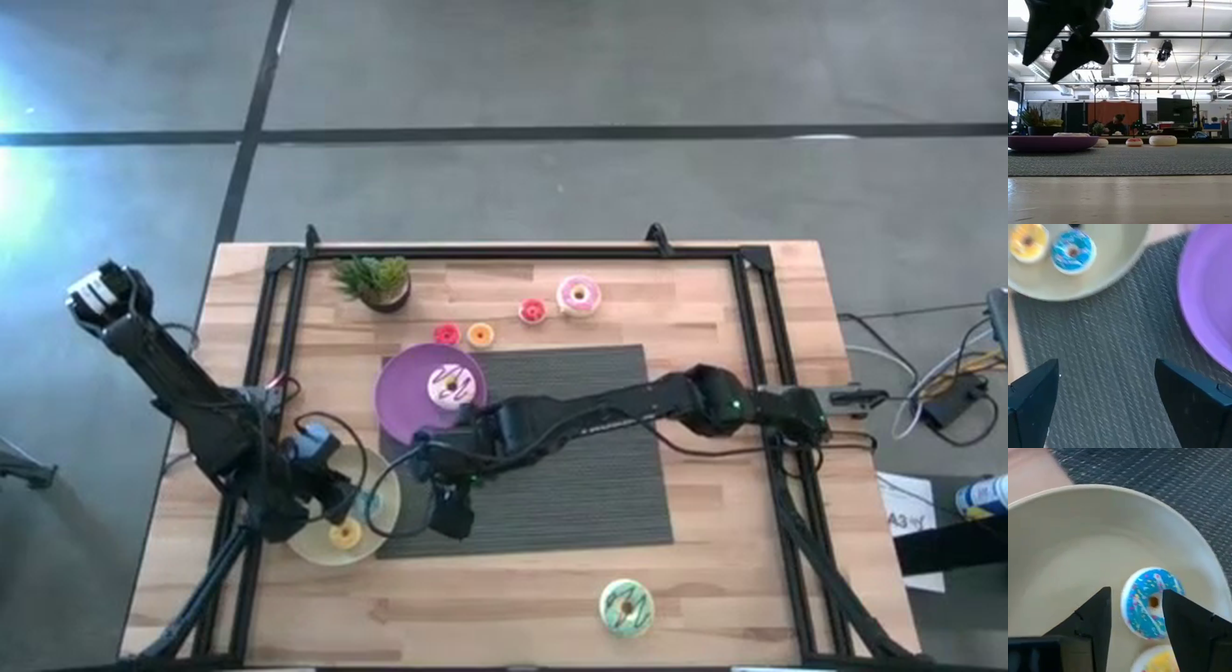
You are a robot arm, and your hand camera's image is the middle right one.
How far do you have to raise or lower the gripper, in its own frame, to point straight at the yellow donut @ (1028, 241), in mm? -> up 76 millimetres
Figure out whether the yellow donut @ (1028, 241) lies left or right of the hand. -> left
Say the depth of the yellow donut @ (1028, 241). Give it in mm. -> 232 millimetres
